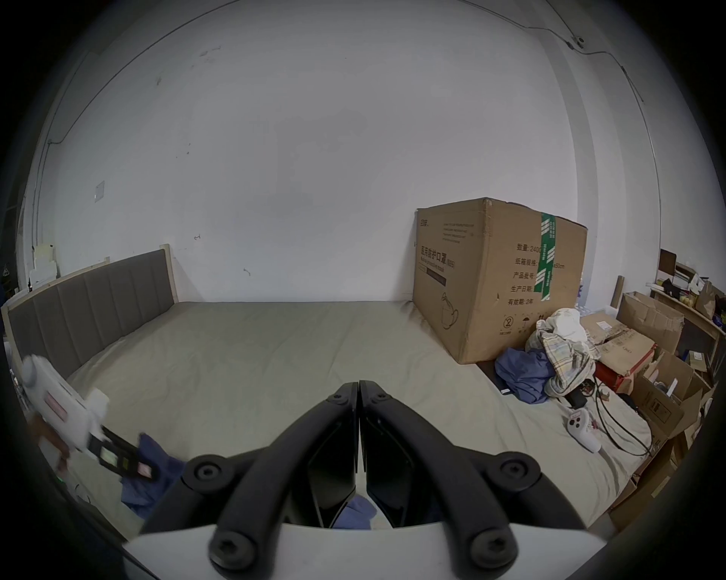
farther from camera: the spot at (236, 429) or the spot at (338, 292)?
The spot at (338, 292)

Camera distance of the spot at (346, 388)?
3.9 in

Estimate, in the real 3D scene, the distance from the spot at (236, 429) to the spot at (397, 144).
51.0 in

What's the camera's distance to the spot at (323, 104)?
33.2 in

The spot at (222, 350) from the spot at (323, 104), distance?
49.2 in

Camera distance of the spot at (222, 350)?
24.8 in

